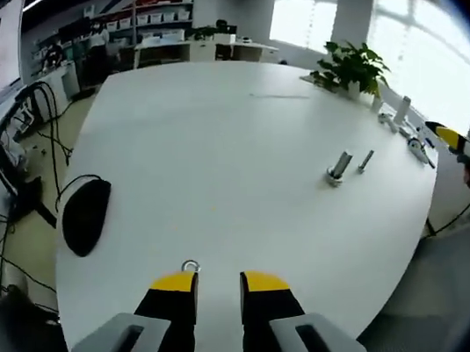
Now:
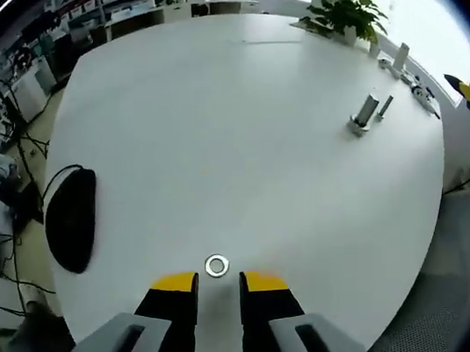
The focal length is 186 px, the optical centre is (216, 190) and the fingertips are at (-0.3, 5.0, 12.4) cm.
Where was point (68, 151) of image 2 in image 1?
[89, 162]
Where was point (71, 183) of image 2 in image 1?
[88, 189]
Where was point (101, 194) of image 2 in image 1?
[113, 203]
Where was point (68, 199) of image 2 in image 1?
[86, 201]
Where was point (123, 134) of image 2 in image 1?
[139, 160]
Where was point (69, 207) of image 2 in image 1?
[85, 207]
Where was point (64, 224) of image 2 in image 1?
[78, 220]
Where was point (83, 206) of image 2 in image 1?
[96, 209]
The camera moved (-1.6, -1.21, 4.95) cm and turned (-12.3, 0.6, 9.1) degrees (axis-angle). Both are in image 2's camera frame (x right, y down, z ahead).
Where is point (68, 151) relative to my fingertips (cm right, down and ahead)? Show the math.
In image 1: (89, 162)
Lens distortion: too large to triangulate
Depth ≈ 21.4 cm
Right of the camera ≈ -22.7 cm
Down from the camera ≈ -6.0 cm
Offset = (right, down, depth) - fingertips = (-22.7, -6.0, 21.4) - (-0.3, 5.0, 12.4) = (-22.4, -11.0, 9.0) cm
Would the fingertips close on that exact spot? no
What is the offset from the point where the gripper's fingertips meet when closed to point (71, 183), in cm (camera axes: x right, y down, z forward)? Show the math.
In image 1: (88, 189)
Lens distortion: too large to triangulate
Depth ≈ 16.3 cm
Right of the camera ≈ -16.4 cm
Down from the camera ≈ -0.8 cm
Offset = (right, down, depth) - fingertips = (-16.4, -0.8, 16.3) - (-0.3, 5.0, 12.4) = (-16.1, -5.8, 3.9) cm
Would the fingertips close on that exact spot? no
